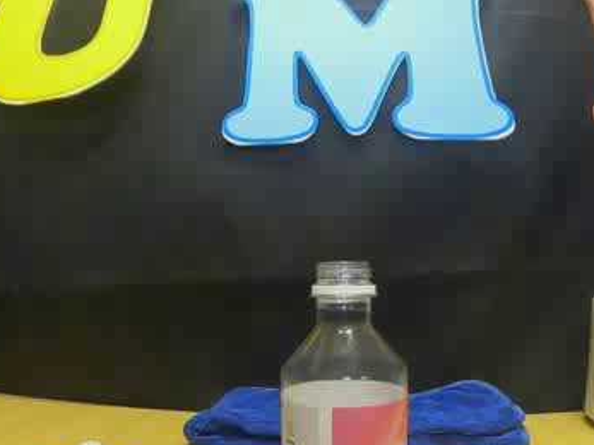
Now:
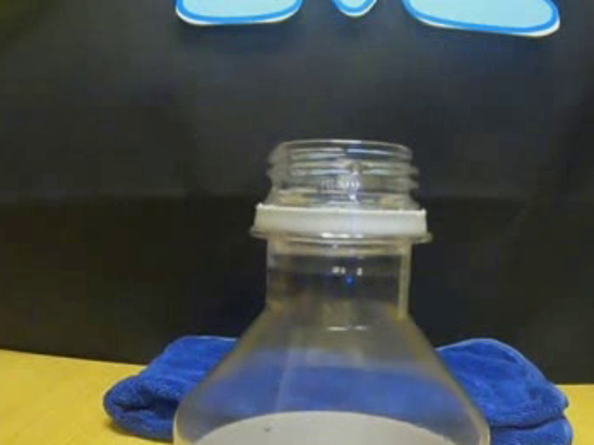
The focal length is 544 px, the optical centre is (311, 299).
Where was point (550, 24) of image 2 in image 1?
[507, 128]
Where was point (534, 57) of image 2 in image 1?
[497, 153]
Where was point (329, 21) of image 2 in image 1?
[338, 139]
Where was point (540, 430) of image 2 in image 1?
[504, 436]
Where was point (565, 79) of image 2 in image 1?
[524, 168]
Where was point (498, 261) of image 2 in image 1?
[477, 318]
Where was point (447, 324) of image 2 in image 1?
[438, 367]
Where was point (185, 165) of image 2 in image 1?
[234, 255]
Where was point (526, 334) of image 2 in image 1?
[504, 372]
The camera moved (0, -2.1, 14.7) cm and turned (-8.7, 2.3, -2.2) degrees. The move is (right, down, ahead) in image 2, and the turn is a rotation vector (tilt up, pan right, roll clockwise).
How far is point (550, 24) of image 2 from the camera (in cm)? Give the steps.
Same point in image 1: (507, 128)
Lens distortion: too large to triangulate
Depth ≈ 41.1 cm
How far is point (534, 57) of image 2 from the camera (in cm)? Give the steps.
Same point in image 1: (497, 153)
Lens distortion: too large to triangulate
Depth ≈ 42.1 cm
